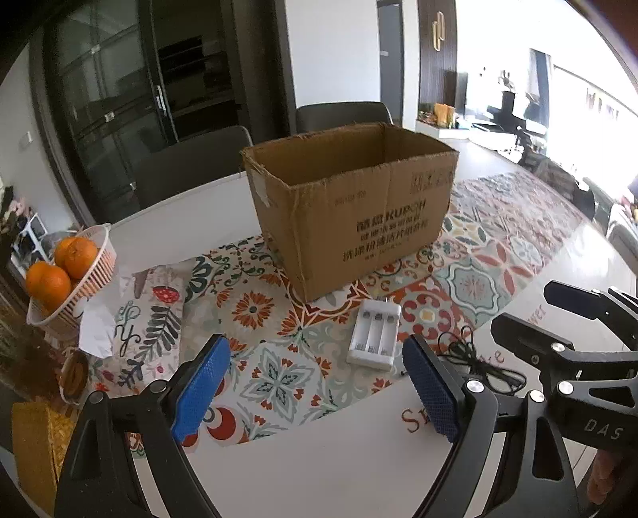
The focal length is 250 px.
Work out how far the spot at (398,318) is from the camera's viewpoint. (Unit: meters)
0.255 m
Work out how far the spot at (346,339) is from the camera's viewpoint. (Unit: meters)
0.257 m
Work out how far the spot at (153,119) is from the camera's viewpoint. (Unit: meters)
0.968 m
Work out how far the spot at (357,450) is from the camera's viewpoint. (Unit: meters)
0.176 m
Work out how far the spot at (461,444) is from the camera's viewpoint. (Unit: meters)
0.045 m
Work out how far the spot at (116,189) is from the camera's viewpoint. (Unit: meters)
1.124 m
